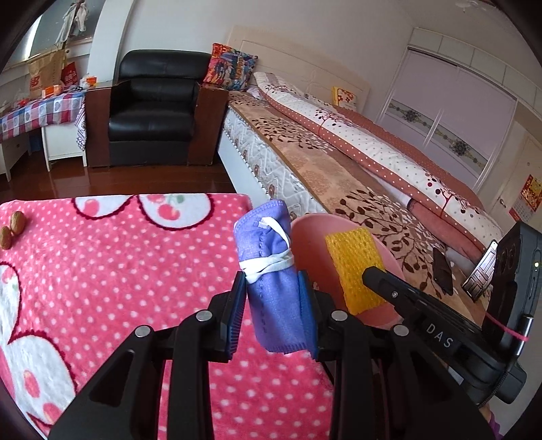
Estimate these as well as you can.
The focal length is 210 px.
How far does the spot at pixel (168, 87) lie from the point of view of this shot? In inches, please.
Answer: ~45.8 inches
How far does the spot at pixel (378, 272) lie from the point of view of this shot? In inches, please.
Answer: ~6.1 inches
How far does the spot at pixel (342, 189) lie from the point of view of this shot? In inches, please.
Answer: ~20.8 inches
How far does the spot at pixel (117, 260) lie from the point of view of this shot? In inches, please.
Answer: ~8.0 inches
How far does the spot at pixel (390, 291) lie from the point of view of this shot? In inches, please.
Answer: ~5.4 inches
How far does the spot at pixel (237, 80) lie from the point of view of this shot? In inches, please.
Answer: ~53.5 inches
